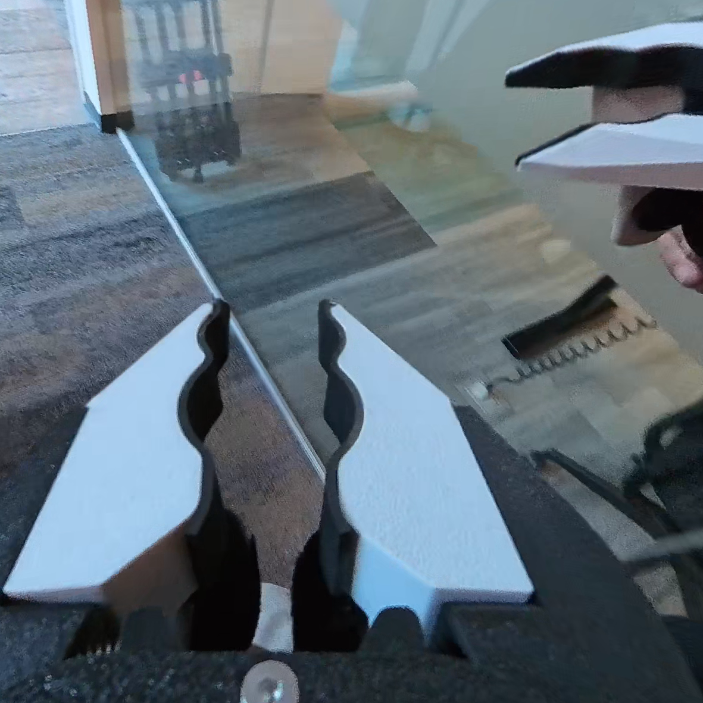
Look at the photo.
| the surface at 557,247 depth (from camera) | 7.1 ft |
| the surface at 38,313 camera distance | 4.2 ft |
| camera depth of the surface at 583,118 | 1.6 ft |
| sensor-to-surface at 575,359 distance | 6.0 ft |
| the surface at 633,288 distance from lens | 1.7 ft |
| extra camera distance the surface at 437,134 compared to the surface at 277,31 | 3.7 ft |
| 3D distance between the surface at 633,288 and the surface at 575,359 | 4.6 ft |
